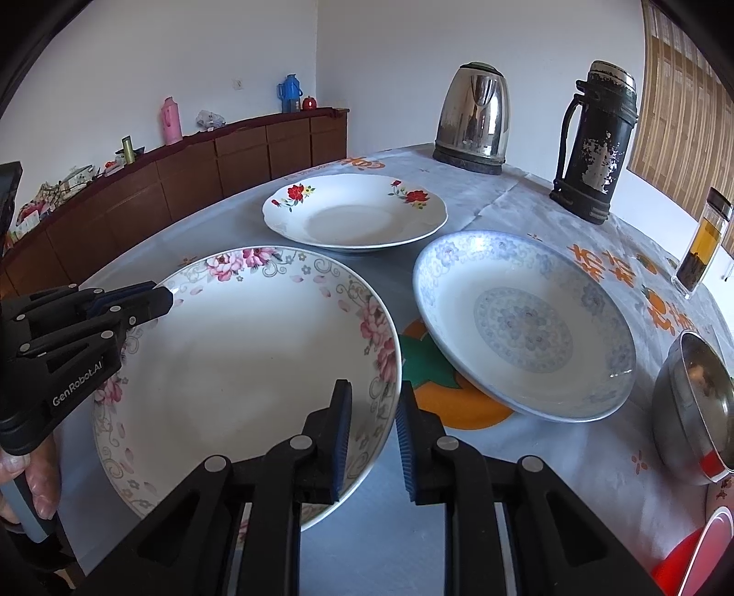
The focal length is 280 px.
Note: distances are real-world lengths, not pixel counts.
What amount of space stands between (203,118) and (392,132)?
147.1 centimetres

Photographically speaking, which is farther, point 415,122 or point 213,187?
point 415,122

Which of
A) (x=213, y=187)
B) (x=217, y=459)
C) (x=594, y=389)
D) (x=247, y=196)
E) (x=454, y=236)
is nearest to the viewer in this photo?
(x=217, y=459)

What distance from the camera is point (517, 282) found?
21.4 centimetres

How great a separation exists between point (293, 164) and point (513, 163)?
1.583m

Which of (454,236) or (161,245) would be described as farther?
(161,245)

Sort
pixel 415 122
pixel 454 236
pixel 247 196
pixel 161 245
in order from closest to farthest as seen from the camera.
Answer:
pixel 454 236, pixel 161 245, pixel 247 196, pixel 415 122

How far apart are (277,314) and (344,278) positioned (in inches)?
1.91

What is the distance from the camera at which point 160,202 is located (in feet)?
4.146

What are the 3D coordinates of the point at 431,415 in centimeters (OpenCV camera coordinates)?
(2.2, 3.5, 9.3)

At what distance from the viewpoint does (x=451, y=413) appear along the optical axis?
5.53 inches

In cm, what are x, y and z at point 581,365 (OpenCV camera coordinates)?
(14.8, 3.5, 15.5)

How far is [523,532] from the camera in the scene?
0.046 meters

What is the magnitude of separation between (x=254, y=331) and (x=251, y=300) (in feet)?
0.077

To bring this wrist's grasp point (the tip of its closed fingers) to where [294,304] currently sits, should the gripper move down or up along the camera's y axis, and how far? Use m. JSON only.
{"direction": "up", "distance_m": 0.043}

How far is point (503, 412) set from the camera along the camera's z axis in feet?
0.460

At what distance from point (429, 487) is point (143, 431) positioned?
14.4cm

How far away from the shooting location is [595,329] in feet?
0.563

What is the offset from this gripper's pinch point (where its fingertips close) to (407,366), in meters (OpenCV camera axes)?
(0.021, -0.007, 0.032)

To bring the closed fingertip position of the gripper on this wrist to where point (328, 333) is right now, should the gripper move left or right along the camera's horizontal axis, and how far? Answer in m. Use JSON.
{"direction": "left", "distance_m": 0.024}

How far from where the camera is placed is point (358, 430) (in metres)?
0.114

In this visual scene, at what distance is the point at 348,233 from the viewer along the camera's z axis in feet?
0.847

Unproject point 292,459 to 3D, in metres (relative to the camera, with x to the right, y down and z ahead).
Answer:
(-0.021, 0.039, 0.068)

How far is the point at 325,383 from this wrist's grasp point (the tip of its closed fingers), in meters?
0.027

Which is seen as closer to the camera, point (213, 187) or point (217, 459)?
point (217, 459)

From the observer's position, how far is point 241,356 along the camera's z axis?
6.03 inches

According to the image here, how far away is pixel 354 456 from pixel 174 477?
0.091 metres
